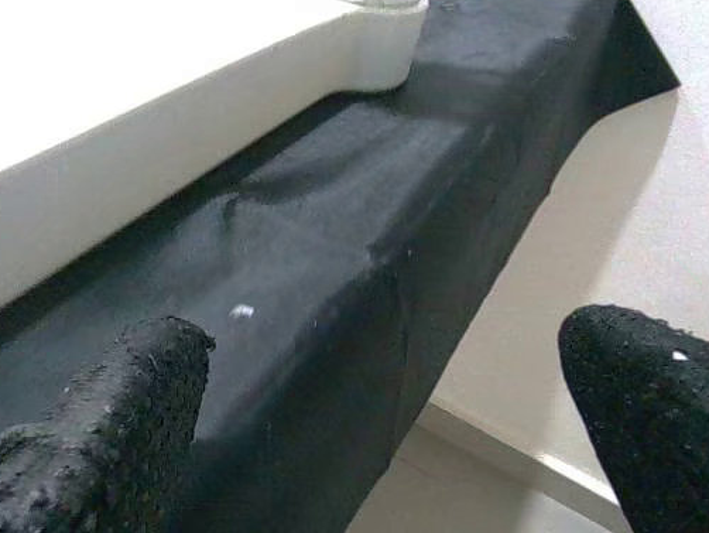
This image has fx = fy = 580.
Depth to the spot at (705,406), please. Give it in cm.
6.7 cm

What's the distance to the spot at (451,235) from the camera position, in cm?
21.7 cm

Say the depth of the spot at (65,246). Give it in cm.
15.4 cm

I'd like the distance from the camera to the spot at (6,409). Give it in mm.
122 mm

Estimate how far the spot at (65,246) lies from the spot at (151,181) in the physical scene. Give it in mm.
34 mm

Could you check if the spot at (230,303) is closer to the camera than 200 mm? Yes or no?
yes

